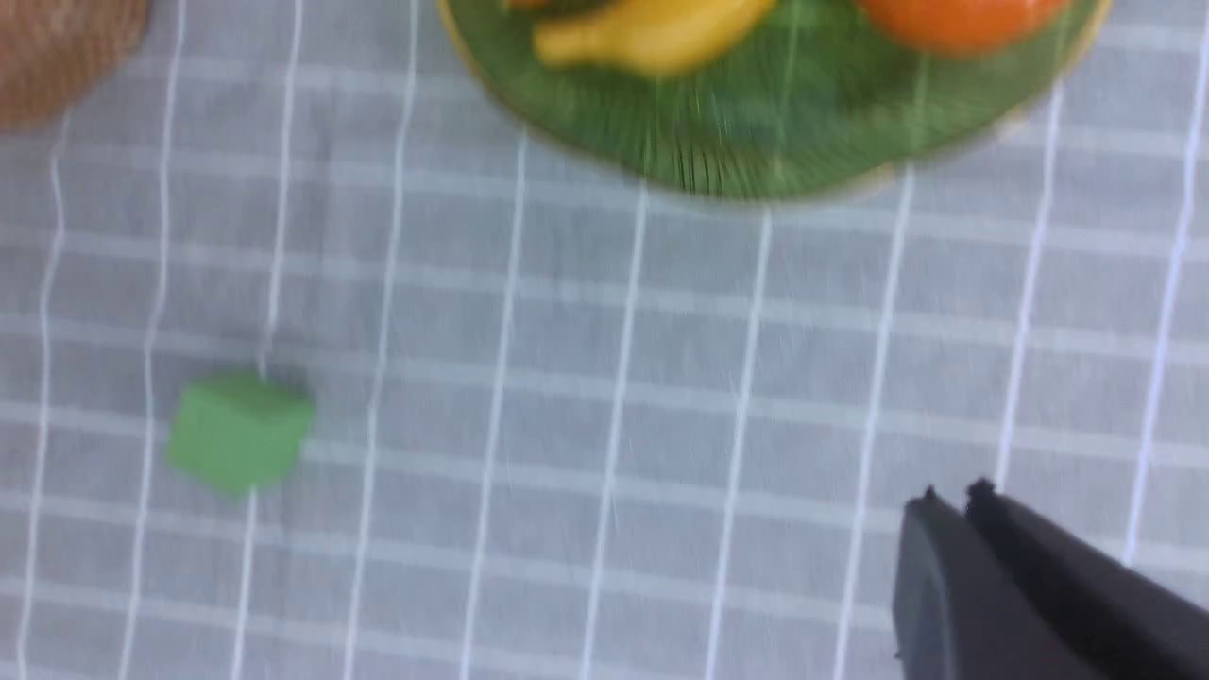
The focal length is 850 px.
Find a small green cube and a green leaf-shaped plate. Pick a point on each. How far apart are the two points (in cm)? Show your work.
Small green cube: at (241, 426), depth ≈ 31.4 cm
Green leaf-shaped plate: at (820, 105), depth ≈ 29.3 cm
Gap in the image plane ≈ 23.5 cm
Depth gap = 31.4 - 29.3 = 2.1 cm
Total distance = sqrt(gap in the image plane^2 + depth gap^2) = sqrt(23.5^2 + 2.1^2) = 23.6 cm
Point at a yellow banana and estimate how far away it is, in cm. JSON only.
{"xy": [644, 36], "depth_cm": 28.2}
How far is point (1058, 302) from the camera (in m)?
0.312
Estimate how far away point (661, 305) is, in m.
0.332
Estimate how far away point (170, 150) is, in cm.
35.8
